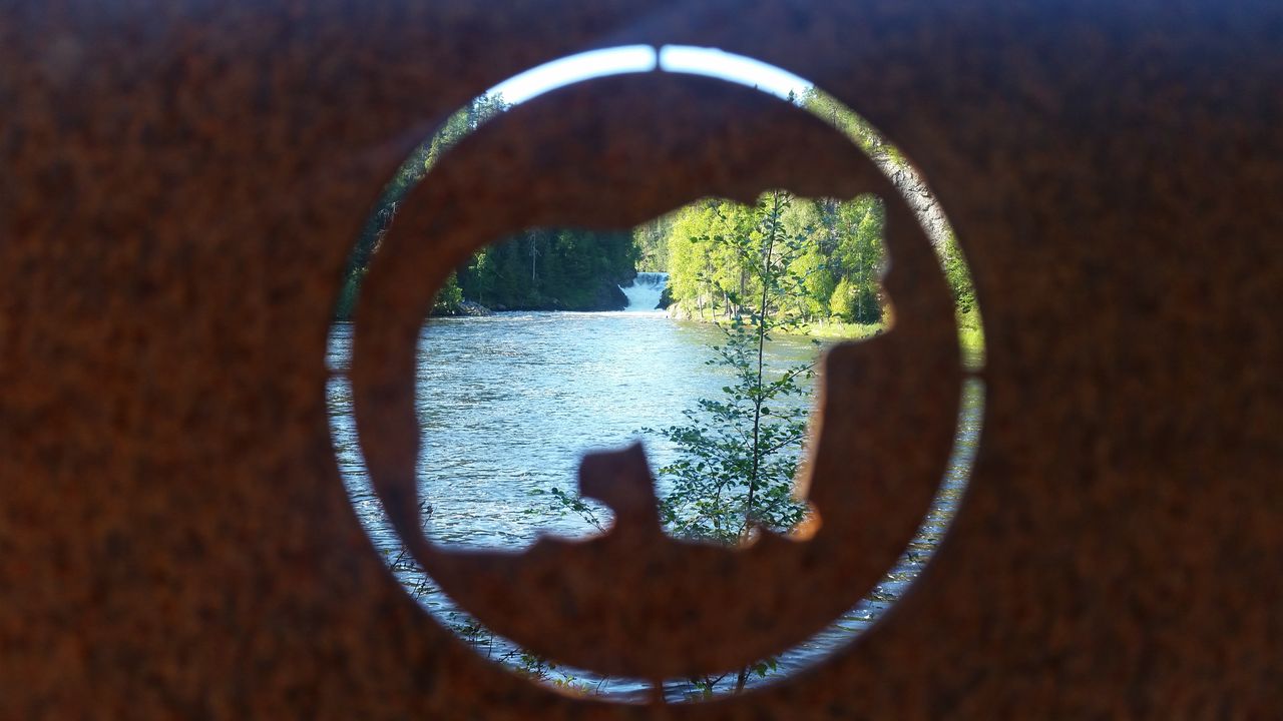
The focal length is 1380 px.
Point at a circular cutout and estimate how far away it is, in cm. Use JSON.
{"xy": [639, 562], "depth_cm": 42.0}
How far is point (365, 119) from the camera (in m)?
0.417
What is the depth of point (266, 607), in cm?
41.8
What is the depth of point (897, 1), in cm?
42.0
